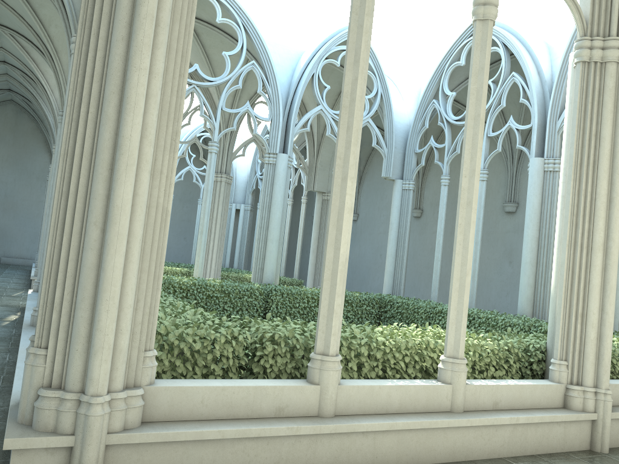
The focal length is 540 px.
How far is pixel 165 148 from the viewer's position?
11.4ft

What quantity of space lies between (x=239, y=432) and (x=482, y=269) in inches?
603

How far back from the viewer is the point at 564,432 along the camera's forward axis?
4.97 meters

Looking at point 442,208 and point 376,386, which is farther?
point 442,208

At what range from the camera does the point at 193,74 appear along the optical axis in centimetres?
1686

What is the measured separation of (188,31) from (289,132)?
954 cm

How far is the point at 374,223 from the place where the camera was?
77.1ft

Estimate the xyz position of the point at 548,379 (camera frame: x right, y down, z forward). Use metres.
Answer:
(2.48, 1.53, 5.56)

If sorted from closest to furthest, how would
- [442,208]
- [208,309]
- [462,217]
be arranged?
[462,217] → [208,309] → [442,208]

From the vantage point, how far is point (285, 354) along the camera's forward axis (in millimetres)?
4443

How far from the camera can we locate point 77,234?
322 centimetres

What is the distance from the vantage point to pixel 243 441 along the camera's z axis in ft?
11.7

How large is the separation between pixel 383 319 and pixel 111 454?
10.4 meters

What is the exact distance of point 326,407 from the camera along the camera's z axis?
3.97 m

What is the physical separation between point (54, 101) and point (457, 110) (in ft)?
46.9

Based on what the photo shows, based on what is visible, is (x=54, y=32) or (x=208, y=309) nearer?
(x=208, y=309)

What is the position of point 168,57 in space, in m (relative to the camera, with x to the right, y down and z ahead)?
(-0.91, -1.13, 3.47)

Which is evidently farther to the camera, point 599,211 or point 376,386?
point 599,211

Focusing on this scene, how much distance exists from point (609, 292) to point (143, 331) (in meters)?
4.35

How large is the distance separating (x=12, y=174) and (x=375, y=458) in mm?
26558

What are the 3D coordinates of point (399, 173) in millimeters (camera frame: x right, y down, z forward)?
(2485, -1615, 14840)

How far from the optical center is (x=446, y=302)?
18.8m

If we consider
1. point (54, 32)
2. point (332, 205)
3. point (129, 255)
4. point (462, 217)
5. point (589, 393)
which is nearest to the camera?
point (129, 255)
